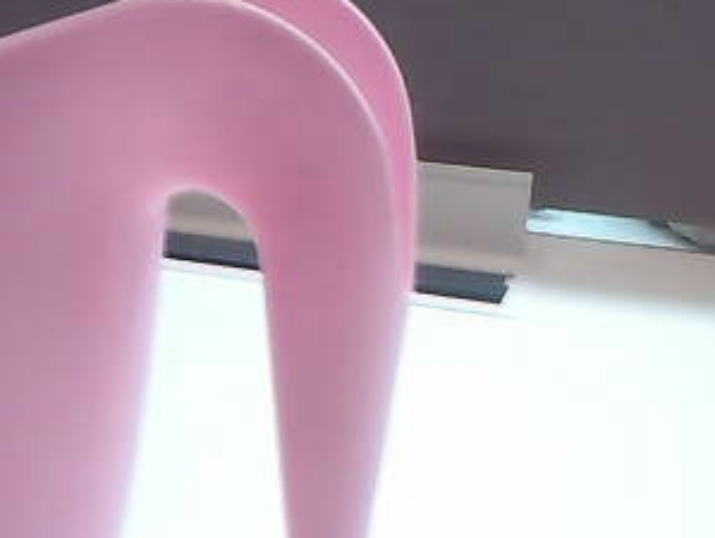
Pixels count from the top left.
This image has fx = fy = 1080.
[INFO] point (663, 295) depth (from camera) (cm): 65.5
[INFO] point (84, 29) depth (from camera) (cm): 18.1
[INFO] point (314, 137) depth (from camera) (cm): 20.0
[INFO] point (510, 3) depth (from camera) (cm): 69.4
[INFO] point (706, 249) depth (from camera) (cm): 73.2
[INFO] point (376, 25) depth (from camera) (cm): 72.2
